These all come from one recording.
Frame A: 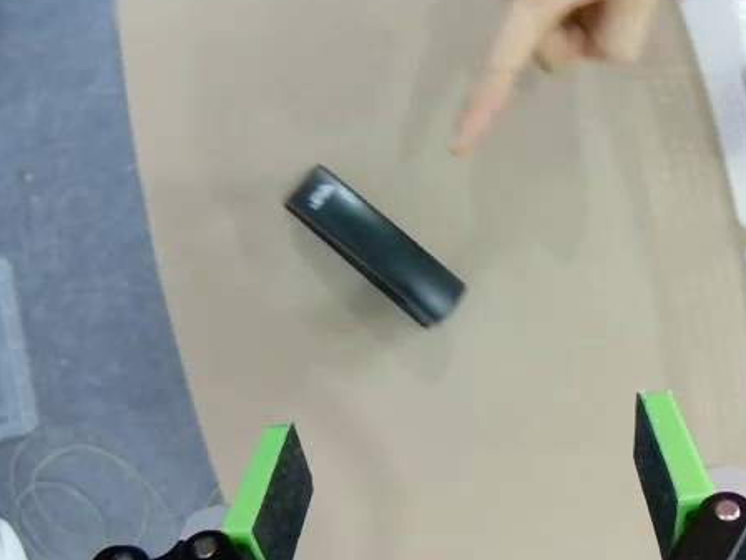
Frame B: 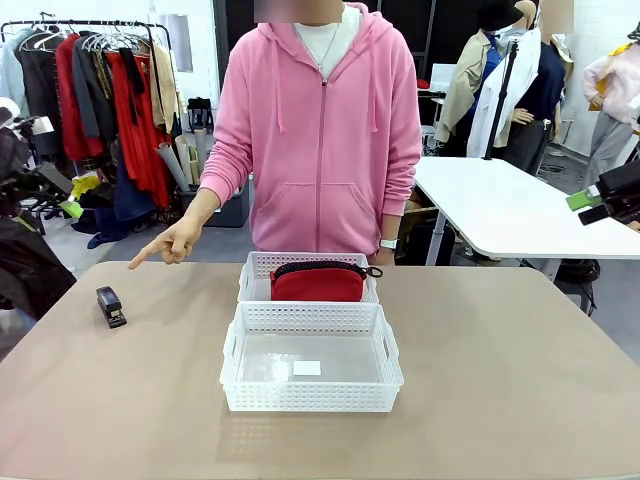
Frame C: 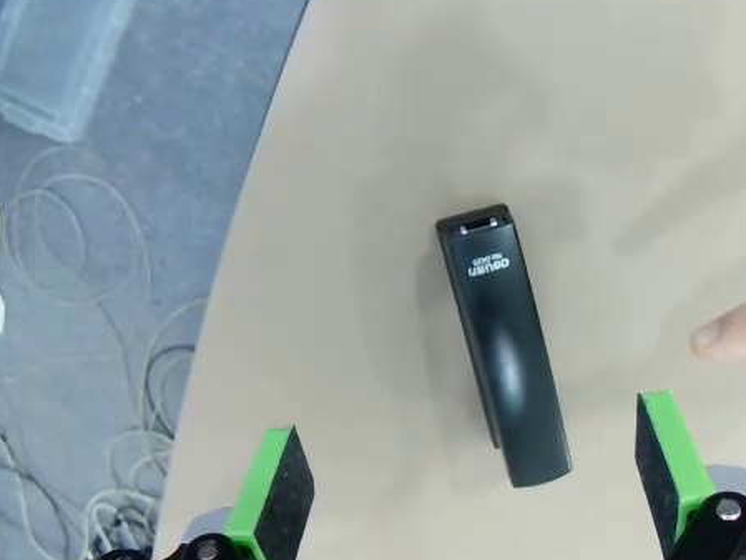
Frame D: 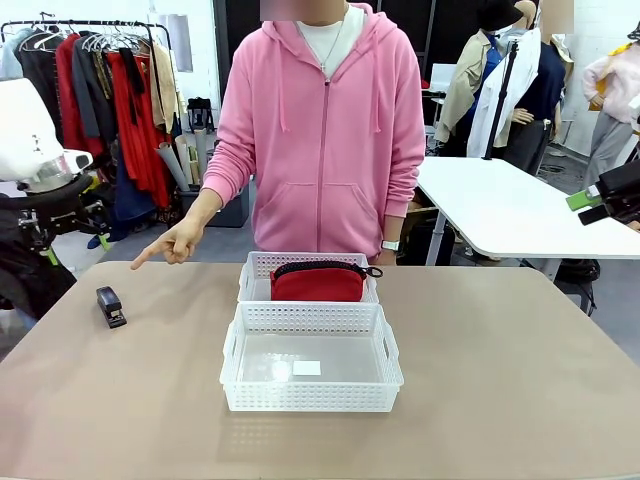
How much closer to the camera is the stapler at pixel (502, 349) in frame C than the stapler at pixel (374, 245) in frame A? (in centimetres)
10.0 centimeters.
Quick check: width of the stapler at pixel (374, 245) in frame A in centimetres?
3.5 centimeters.
